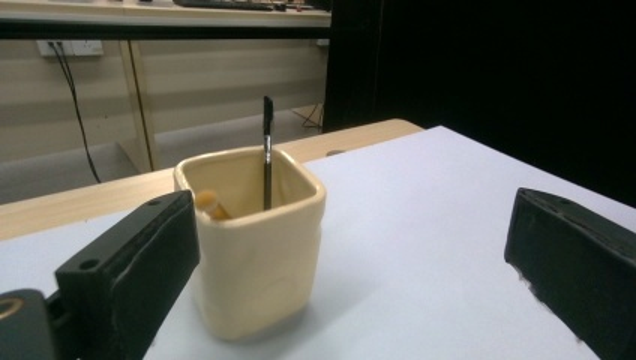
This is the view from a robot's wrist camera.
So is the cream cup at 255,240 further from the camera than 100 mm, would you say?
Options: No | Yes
Yes
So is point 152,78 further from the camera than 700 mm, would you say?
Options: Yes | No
Yes
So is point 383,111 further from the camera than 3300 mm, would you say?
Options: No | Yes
No
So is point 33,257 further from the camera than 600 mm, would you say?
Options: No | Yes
No
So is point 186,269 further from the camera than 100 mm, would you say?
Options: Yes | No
No
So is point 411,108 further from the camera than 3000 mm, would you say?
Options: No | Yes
No
